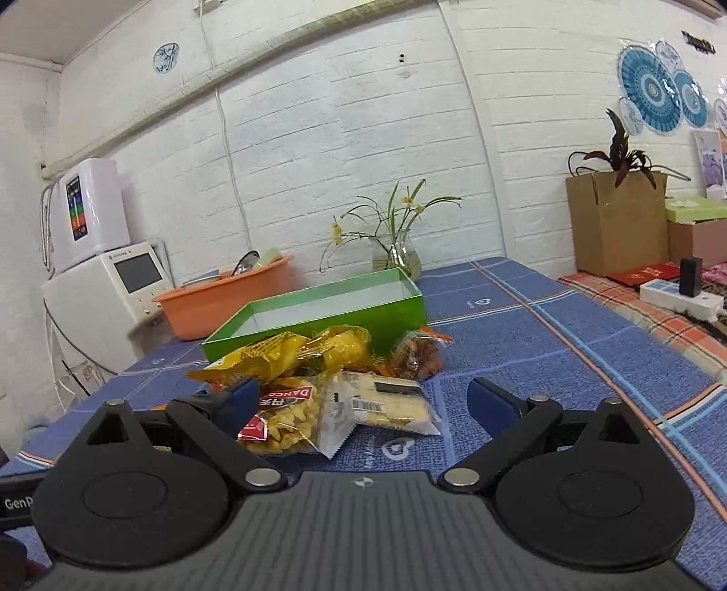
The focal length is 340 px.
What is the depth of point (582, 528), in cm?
3.6
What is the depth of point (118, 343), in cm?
74.7
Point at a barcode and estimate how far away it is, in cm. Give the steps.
Location: (359, 405)
Endpoints: (351, 403), (383, 407)
Size in pixels = √((383 − 351)² + (407 − 403)²) = 32 px
Actual size ≈ 2.5 cm
Depth = focal length × actual size / size in pixels = 340 × 2.5 / 32 = 26.6 cm
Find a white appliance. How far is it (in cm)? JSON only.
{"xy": [87, 206], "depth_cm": 68.2}
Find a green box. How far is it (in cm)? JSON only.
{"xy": [349, 298], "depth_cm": 59.6}
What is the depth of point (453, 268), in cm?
81.5
